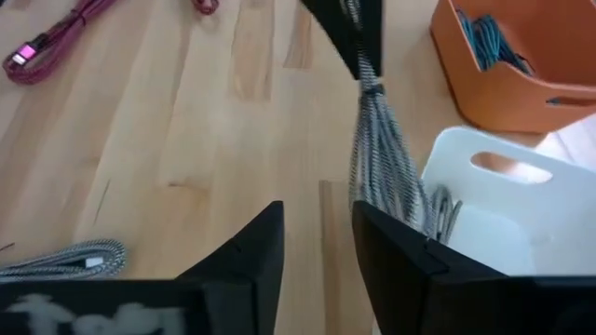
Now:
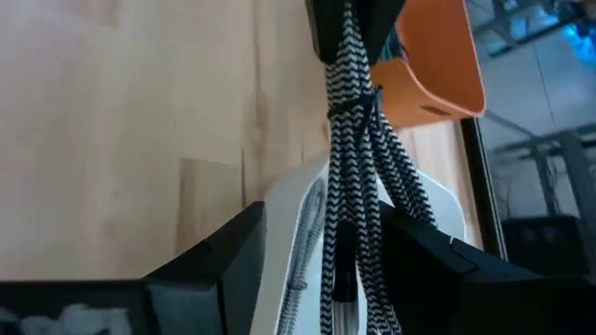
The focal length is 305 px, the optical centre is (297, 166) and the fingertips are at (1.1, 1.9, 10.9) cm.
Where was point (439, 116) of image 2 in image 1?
[582, 107]
